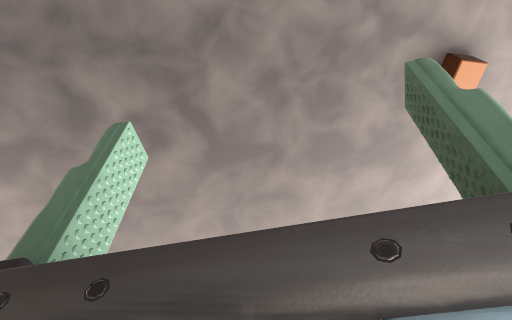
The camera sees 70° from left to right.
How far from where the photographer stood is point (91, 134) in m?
0.302

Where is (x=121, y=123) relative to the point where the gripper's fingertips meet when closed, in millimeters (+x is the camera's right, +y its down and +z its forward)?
(-59, 4, 2)

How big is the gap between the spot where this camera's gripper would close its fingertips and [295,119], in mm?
190

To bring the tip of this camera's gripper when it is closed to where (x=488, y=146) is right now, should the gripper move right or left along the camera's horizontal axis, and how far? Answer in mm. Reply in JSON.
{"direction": "right", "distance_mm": 53}

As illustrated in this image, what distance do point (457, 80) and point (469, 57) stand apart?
25 mm

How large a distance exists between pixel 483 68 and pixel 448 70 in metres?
0.029

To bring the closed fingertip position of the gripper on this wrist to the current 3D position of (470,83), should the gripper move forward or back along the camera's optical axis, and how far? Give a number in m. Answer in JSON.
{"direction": "forward", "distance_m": 0.181}

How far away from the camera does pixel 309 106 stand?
0.334 m

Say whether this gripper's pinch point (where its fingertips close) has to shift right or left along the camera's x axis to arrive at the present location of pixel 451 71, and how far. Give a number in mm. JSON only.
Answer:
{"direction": "right", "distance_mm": 171}

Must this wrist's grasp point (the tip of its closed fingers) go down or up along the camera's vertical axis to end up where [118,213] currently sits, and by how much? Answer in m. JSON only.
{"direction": "down", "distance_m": 0.038}

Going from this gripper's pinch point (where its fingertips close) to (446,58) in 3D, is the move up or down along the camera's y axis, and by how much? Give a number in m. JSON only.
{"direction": "up", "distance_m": 0.073}

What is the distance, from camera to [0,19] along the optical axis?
246 millimetres

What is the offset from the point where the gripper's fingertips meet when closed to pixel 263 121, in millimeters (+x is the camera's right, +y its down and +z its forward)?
(3, -16, 180)

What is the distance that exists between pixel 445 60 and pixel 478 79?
0.034 m

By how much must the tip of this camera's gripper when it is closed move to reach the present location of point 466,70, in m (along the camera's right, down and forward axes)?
(0.182, -0.060, 0.173)

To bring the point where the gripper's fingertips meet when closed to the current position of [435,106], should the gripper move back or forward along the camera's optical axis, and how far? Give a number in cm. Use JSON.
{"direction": "back", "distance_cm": 3.9}

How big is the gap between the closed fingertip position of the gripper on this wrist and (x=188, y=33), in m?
0.157

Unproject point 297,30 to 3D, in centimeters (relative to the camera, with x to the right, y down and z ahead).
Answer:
(3.3, -10.3, 29.4)

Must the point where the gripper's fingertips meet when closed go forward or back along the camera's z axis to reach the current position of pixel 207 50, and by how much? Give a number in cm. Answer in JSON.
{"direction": "forward", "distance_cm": 13.6}

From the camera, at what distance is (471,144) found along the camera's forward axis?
9.3cm
